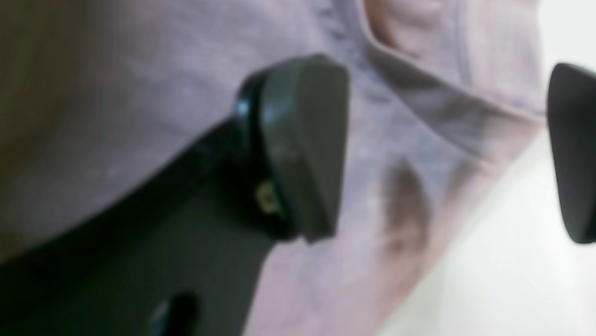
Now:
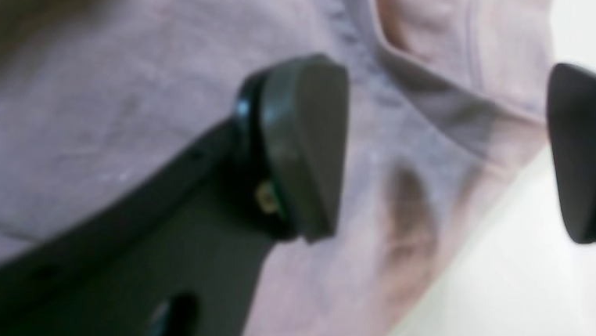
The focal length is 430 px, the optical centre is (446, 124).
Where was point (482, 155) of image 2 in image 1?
[471, 151]
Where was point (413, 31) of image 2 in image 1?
[401, 28]
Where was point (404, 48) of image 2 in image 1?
[393, 45]
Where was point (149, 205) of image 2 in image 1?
on the gripper
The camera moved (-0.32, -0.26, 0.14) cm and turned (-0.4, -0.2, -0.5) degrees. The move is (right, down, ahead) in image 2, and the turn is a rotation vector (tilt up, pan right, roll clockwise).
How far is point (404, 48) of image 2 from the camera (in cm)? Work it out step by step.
Same point in image 1: (393, 45)
Lens distortion: small
Corrected for the turn = (393, 45) rotated by (0.4, 0.2, 0.5) degrees = (395, 41)
Parallax in x = 395 - 404 = -9 px, too small to triangulate
Estimated depth ≈ 15.0 cm
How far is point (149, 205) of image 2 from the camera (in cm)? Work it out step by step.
Same point in image 1: it moves with the camera, so can't triangulate
Estimated depth ≈ 6.3 cm
